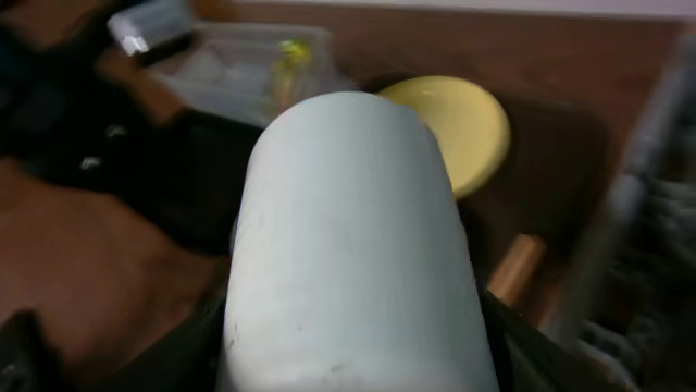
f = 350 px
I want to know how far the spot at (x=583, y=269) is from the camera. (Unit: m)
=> 0.262m.
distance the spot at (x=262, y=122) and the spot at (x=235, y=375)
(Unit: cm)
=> 45.2cm.
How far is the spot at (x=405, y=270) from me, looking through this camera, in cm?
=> 7.4cm.
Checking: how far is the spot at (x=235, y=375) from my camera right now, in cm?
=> 7.0cm.
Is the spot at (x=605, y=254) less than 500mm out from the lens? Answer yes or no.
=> Yes.
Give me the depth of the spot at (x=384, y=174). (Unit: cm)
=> 8.7cm.
